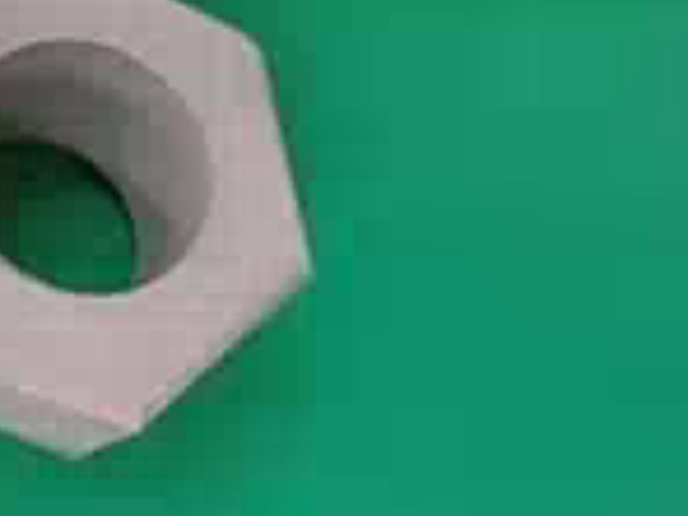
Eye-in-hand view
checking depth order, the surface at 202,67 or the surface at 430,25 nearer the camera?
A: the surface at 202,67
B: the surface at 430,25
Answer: A
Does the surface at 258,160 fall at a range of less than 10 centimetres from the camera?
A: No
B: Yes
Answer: A
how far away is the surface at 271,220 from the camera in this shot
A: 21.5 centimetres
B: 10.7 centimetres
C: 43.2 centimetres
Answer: A
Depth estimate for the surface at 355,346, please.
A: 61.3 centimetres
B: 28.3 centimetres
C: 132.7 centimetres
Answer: B
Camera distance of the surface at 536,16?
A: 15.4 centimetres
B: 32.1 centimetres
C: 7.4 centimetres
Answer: B
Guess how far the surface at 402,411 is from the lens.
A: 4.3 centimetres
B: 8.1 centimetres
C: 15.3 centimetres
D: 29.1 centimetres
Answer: D
